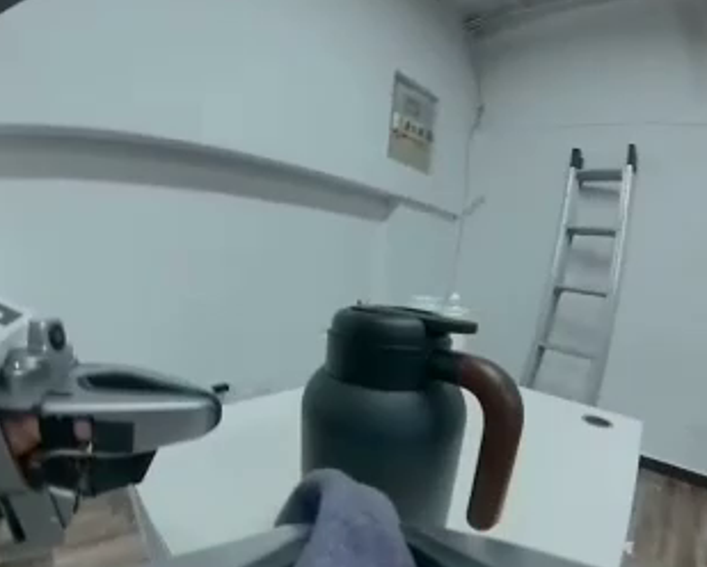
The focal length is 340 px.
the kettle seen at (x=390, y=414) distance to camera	0.2 m
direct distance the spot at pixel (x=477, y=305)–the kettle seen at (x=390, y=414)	2.5 m
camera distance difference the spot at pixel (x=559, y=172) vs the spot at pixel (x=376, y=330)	2.0 m
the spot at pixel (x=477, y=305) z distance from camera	2.5 m
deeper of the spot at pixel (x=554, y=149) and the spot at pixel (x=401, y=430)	The spot at pixel (x=554, y=149)
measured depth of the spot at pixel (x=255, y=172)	1.7 m
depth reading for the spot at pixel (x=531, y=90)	2.3 m
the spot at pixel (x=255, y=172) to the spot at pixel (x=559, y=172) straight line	1.9 m
